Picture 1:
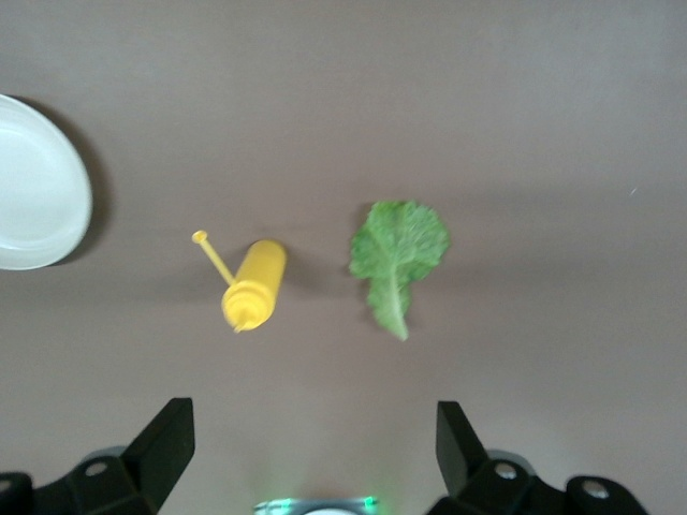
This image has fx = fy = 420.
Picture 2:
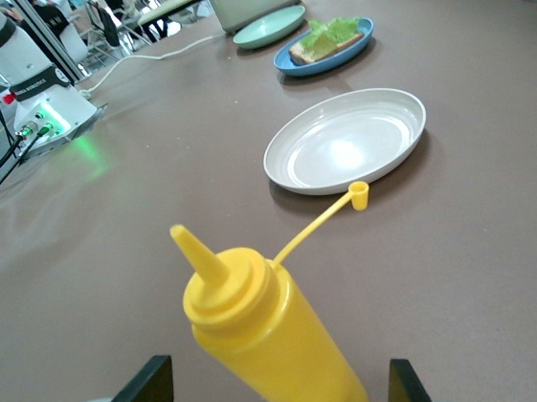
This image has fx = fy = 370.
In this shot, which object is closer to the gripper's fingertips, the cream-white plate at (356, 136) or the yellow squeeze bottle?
the yellow squeeze bottle
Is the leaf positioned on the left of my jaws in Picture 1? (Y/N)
N
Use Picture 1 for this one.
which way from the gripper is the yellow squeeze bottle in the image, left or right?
left
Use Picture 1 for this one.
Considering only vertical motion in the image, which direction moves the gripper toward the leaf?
up
